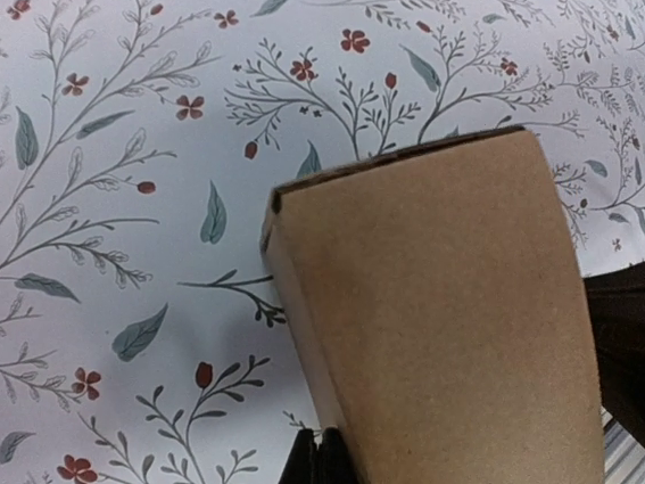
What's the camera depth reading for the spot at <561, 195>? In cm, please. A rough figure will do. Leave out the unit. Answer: 21
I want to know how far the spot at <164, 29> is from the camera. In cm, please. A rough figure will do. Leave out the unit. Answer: 17
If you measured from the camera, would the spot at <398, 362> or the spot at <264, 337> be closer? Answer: spot at <398, 362>
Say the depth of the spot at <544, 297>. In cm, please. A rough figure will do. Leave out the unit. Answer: 7
